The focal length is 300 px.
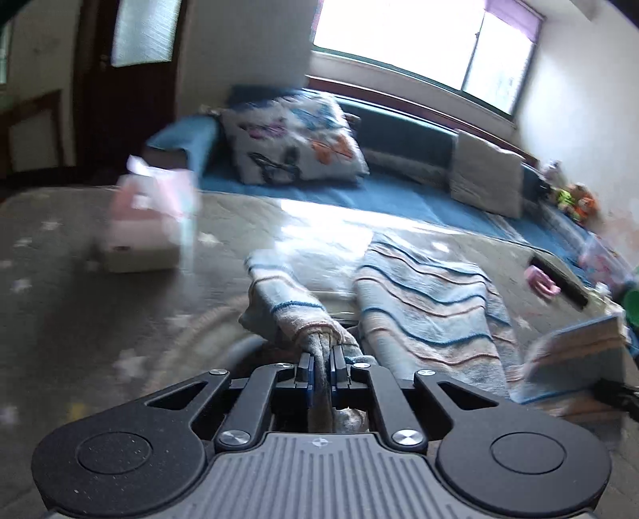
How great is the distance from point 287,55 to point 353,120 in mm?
570

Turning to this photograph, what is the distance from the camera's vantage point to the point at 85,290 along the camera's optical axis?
22.2 centimetres

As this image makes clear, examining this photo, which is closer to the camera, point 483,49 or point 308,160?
point 308,160

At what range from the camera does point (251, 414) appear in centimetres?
7.1

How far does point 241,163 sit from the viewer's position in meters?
1.186

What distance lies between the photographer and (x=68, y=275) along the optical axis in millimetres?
228

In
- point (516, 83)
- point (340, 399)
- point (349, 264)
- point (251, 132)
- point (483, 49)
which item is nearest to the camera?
point (340, 399)

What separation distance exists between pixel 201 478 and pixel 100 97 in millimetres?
2415

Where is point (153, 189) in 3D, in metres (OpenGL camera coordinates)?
(-0.160, 0.087, -0.241)

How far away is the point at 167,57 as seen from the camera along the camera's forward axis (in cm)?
131.1

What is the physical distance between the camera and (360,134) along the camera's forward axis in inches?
60.69

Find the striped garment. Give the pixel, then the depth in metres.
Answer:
[423,303], 0.275 metres

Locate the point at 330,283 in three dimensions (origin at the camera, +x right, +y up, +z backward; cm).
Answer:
(0.9, -0.3, -30.9)

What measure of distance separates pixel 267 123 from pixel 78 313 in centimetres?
125.6

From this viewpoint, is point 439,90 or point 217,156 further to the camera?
point 439,90

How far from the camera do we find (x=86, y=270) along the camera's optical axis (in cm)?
24.0

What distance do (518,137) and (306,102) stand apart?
2.245 meters

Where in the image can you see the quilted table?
(60,303)

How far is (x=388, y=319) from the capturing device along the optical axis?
0.232 meters
